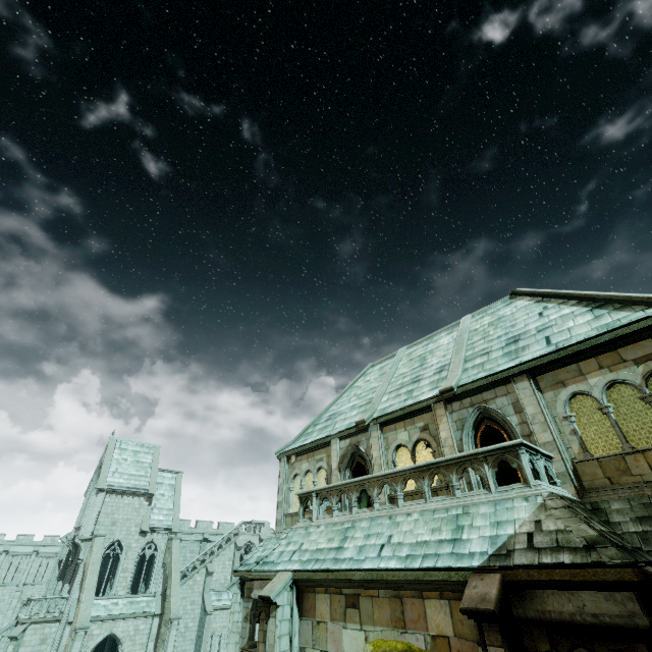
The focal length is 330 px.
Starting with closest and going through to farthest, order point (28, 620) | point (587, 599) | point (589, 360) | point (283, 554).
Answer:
point (587, 599) → point (589, 360) → point (283, 554) → point (28, 620)

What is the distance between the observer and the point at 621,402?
1880 cm

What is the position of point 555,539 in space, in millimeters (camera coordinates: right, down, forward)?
(4539, 4217, 6441)

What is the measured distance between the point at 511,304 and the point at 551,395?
692 cm

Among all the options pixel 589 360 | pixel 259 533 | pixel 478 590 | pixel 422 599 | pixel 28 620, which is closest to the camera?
pixel 478 590

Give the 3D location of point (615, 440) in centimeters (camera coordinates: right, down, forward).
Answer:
(1613, 638, 1814)

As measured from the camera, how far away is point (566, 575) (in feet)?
19.3

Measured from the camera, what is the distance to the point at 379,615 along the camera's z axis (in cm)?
838

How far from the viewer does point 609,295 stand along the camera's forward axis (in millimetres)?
10930

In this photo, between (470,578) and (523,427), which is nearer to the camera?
(470,578)

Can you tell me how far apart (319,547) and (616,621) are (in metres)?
7.87

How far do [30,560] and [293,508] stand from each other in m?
61.7

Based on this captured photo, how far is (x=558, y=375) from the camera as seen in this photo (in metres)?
10.4

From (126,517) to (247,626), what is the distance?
81.8 ft

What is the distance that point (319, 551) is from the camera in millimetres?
10672

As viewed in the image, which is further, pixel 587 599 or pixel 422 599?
pixel 422 599

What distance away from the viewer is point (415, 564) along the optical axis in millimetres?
7895

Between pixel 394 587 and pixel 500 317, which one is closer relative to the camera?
pixel 394 587

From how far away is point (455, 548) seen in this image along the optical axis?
7641 mm

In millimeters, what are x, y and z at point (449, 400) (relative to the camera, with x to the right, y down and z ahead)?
(4847, 2932, 12766)

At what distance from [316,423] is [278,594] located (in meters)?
10.5

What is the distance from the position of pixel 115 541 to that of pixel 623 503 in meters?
39.5

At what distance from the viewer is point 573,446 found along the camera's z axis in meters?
9.41
